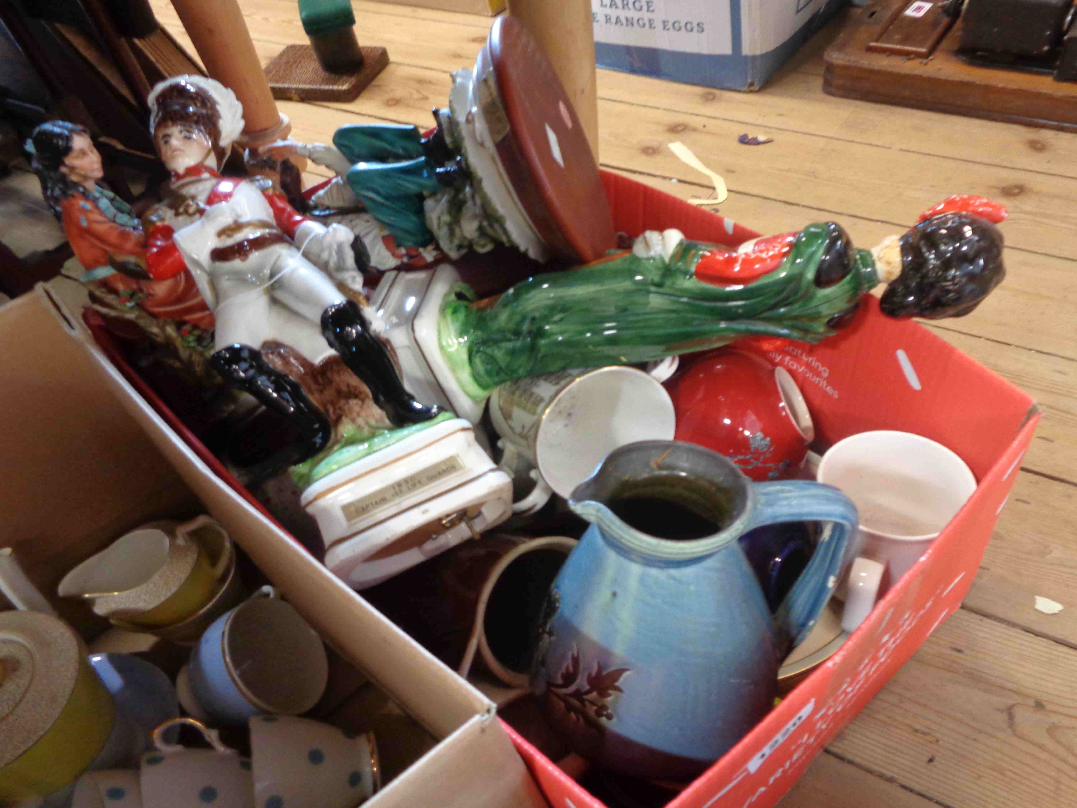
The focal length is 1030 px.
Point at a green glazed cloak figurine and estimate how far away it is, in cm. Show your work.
Position in the image: (718, 296)
Opposite edges: (443, 344), (998, 249)
Size in pixels = √((998 - 443)² + (344 - 249)²) = 563 px
Actual size ≈ 24.8 cm
Distance from the camera = focal length × actual size / size in pixels = 1030 × 24.8 / 563 = 45.4 cm
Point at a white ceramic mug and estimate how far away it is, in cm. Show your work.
Position in the image: (893, 505)
Opposite edges: (854, 626), (914, 434)
Size in pixels = √((914 - 854)² + (626 - 434)²) = 201 px
Actual size ≈ 9.3 cm
Distance from the camera = focal length × actual size / size in pixels = 1030 × 9.3 / 201 = 47.7 cm
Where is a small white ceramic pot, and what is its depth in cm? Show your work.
Position in the image: (576, 421)
Opposite edges: (503, 447), (667, 393)
Size in pixels = √((667 - 503)² + (447 - 393)²) = 173 px
Actual size ≈ 8.4 cm
Distance from the camera = focal length × actual size / size in pixels = 1030 × 8.4 / 173 = 50.0 cm
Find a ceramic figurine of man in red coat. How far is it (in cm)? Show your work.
Position in the image: (257, 266)
Opposite edges: (154, 88), (400, 425)
Size in pixels = √((400 - 154)² + (425 - 88)²) = 417 px
Actual size ≈ 17.6 cm
Distance from the camera = focal length × actual size / size in pixels = 1030 × 17.6 / 417 = 43.5 cm
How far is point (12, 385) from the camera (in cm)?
48.7
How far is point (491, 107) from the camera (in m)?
0.42
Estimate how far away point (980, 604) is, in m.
0.49
